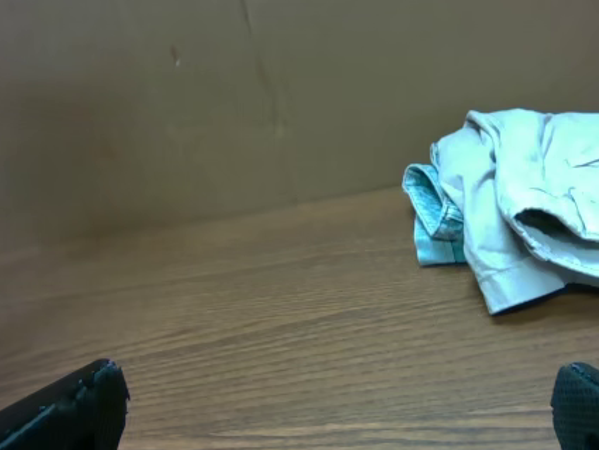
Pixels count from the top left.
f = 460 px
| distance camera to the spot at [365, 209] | 59 centimeters. |
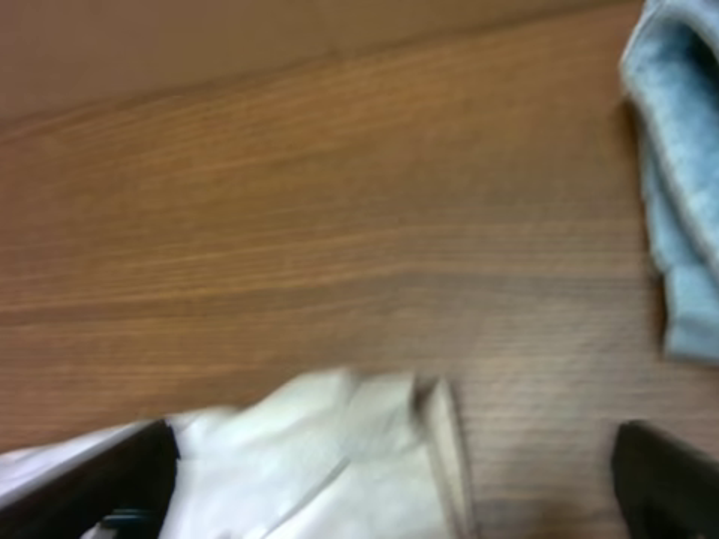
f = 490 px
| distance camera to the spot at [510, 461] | 19 centimeters. |
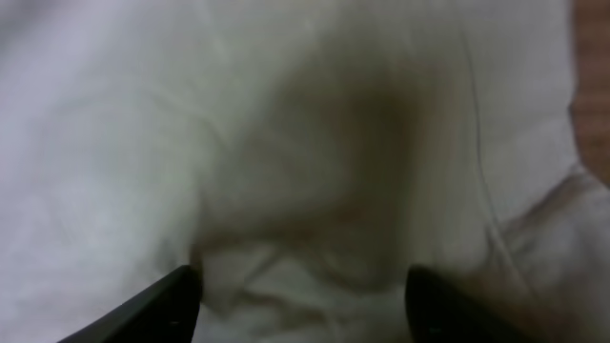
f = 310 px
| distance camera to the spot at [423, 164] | 11 centimeters. |
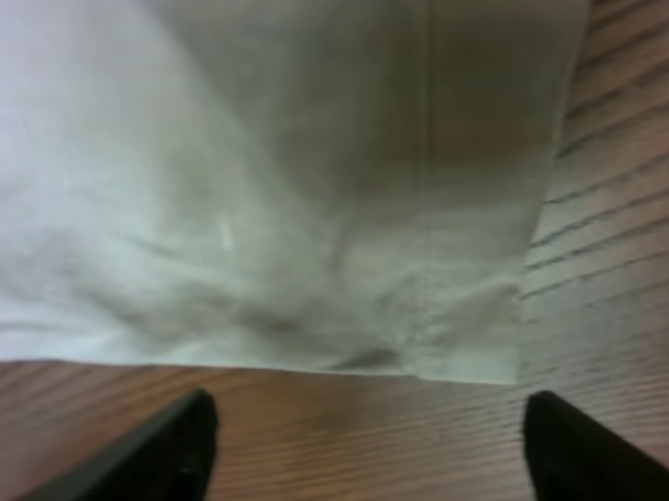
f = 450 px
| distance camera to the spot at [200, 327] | 15 centimeters. |
